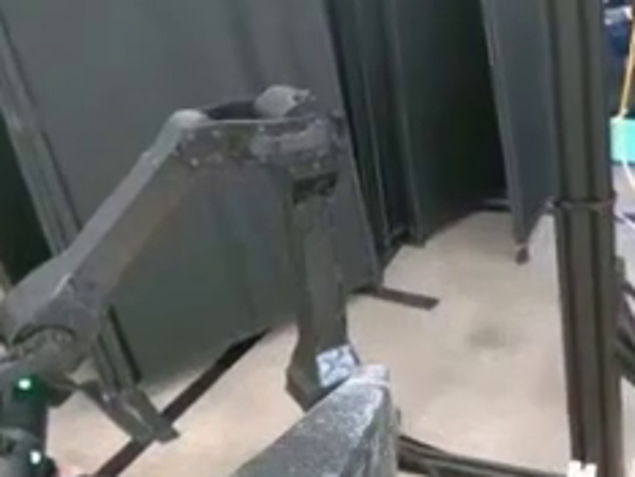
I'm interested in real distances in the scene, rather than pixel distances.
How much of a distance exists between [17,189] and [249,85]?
0.75 m

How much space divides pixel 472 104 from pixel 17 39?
4.922ft

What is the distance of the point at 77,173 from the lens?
225.2cm

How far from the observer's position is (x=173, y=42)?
2.26 metres

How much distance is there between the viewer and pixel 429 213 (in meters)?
3.06

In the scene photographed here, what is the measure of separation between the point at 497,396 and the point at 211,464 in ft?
2.53

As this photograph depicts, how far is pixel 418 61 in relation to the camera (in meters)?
2.79

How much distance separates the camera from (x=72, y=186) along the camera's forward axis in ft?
7.39

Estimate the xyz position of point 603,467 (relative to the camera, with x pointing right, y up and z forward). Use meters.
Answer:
(0.238, -0.190, 0.700)

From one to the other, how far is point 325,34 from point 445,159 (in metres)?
0.75

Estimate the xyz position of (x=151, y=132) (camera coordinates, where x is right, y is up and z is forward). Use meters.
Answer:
(-0.406, 0.268, 2.308)

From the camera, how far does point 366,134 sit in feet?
9.14

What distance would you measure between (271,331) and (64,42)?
1129 millimetres

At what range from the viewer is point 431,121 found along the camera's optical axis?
2.92 meters

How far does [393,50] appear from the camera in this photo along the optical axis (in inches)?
105.79

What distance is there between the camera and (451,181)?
3075 millimetres

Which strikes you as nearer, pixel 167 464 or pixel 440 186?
pixel 167 464

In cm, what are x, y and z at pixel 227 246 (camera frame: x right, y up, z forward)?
(-25.2, -2.4, 266.7)

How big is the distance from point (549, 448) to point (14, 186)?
164.1cm
